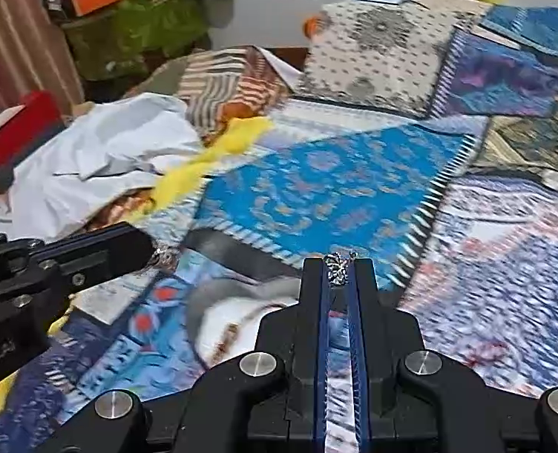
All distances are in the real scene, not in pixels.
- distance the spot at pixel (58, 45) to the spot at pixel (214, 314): 1752 millimeters.
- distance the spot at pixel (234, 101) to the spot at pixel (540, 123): 766 millimeters.
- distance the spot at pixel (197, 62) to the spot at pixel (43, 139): 487 millimeters.
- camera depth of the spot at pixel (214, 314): 334 millimeters.
